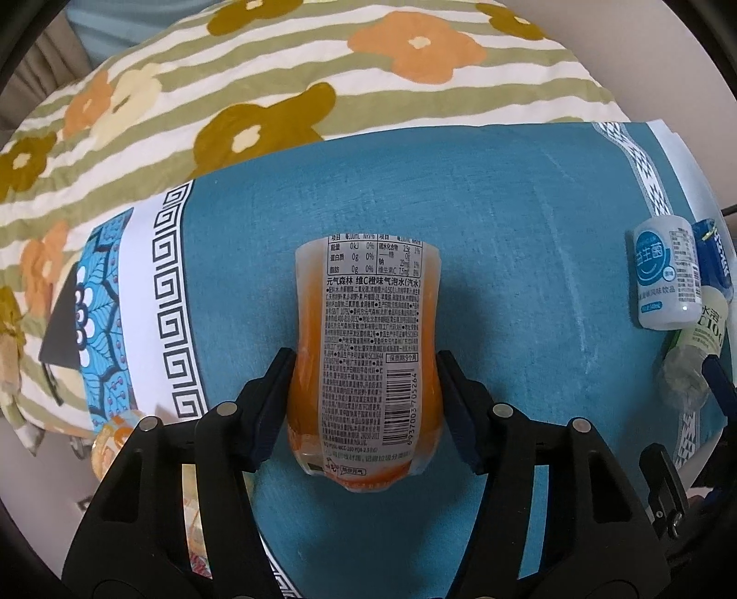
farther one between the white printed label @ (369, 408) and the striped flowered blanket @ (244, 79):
the striped flowered blanket
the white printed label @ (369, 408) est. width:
30 mm
